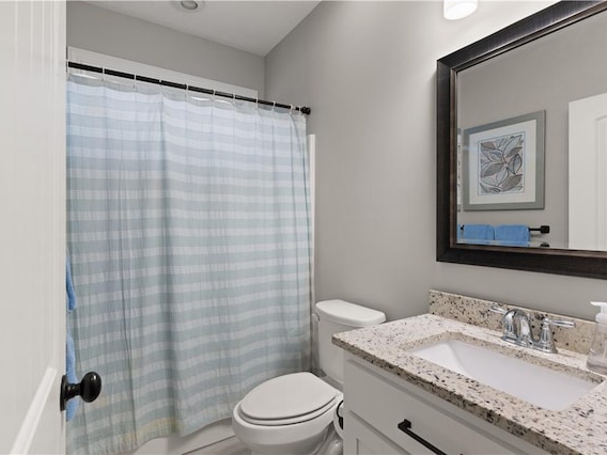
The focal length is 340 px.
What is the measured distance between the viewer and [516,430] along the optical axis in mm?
660

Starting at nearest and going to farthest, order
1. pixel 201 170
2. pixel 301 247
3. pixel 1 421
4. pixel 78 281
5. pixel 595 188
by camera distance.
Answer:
1. pixel 1 421
2. pixel 595 188
3. pixel 78 281
4. pixel 201 170
5. pixel 301 247

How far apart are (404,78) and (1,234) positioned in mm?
1608

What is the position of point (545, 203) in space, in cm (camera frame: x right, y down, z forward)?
(79, -8, 112)

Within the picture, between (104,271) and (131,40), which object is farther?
(131,40)

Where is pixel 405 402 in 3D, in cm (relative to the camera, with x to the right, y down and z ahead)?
(27, 46, 90)

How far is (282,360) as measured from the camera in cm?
205

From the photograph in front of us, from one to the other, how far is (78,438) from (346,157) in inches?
73.1

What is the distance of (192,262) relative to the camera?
1764 mm

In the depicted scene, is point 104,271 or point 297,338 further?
point 297,338

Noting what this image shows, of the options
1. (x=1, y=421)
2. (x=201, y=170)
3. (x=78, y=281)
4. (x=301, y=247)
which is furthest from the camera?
(x=301, y=247)

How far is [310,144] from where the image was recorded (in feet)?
7.12

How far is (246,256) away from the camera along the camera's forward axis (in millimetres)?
1932

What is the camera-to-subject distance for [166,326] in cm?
172

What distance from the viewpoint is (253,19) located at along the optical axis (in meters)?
2.26

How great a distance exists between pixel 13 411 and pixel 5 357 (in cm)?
7

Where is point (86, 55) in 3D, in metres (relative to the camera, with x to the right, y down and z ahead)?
(-1.31, -1.04, 2.06)

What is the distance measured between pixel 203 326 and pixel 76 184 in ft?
2.96

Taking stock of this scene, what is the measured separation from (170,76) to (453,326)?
2.31 meters

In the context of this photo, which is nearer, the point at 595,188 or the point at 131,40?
the point at 595,188

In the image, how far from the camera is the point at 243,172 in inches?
75.8

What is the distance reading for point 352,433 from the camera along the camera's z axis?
42.6 inches

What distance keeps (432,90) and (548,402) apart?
1.18 meters
